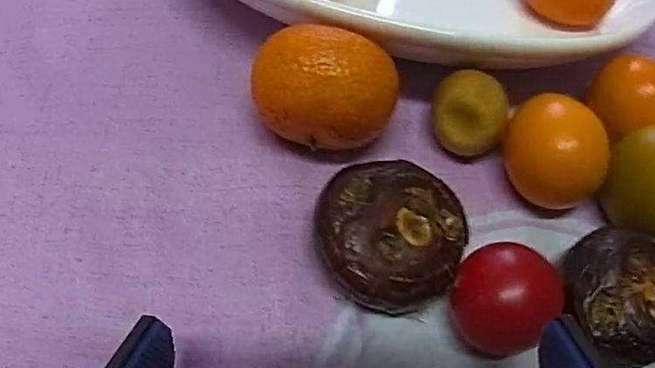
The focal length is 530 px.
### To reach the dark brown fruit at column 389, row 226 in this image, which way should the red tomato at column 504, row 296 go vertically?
up

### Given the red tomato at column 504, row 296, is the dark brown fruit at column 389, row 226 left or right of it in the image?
left

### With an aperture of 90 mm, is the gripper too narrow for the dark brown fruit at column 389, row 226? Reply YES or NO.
NO

